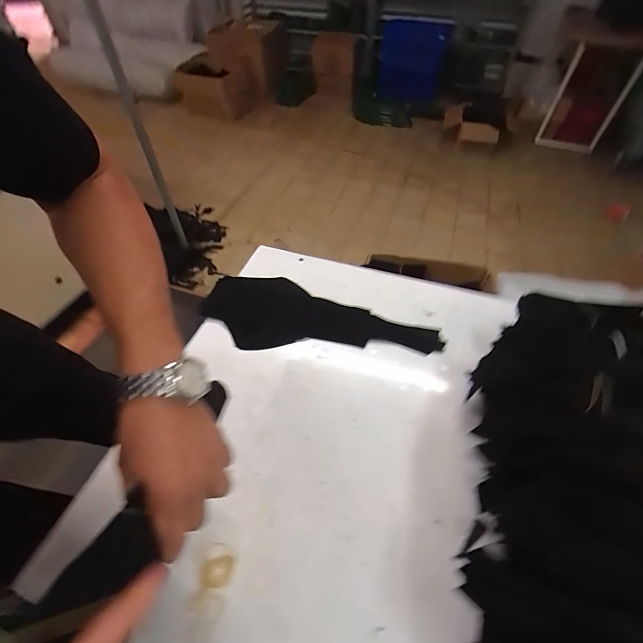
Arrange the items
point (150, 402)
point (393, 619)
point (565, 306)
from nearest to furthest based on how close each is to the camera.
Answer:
point (150, 402) < point (393, 619) < point (565, 306)

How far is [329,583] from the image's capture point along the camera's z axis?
0.411 m

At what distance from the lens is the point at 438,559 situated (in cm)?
42.3

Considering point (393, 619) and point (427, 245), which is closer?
point (393, 619)

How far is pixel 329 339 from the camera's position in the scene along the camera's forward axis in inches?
25.17

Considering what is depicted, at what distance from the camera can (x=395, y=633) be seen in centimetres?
38.2

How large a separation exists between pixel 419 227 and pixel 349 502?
2.243 meters

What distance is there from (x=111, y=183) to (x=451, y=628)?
604 millimetres

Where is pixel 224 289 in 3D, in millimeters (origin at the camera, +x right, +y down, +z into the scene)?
(-209, -69, 708)

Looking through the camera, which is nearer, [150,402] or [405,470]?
[150,402]

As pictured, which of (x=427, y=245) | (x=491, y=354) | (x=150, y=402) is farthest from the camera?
(x=427, y=245)

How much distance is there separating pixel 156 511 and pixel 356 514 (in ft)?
0.958

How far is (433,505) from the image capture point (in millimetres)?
458

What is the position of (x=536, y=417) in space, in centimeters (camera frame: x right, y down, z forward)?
(27.1, 12.0, 41.4)

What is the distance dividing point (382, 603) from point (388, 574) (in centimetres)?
3.0

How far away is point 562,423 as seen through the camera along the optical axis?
0.397 m

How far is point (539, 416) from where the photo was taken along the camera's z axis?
41.4 centimetres

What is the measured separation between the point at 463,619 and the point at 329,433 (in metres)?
0.270

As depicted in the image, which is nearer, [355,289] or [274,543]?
[274,543]

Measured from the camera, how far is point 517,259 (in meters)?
2.121

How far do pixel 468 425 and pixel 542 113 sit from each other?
88.24 inches

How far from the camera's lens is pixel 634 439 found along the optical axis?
0.352m

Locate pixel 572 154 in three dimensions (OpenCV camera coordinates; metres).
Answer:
(1.521, -1.015, 1.995)
